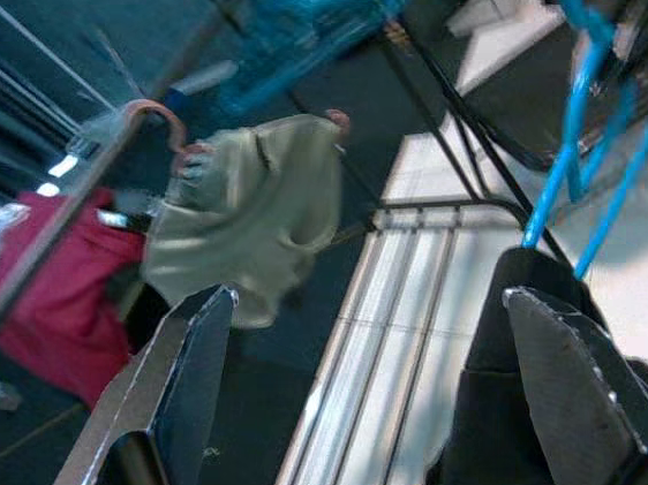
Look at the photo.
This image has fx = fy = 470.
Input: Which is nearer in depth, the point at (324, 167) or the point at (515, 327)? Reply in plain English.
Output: Pretty sure it's the point at (515, 327).
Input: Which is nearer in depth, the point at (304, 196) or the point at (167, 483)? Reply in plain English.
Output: Pretty sure it's the point at (167, 483).
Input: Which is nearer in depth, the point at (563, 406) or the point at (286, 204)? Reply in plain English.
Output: Pretty sure it's the point at (563, 406).
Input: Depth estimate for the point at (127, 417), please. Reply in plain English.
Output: I'd say 2.7 inches.
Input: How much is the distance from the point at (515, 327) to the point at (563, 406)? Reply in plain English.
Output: roughly 1.0 inches
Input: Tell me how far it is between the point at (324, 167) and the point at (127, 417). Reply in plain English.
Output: That's roughly 21.8 inches.
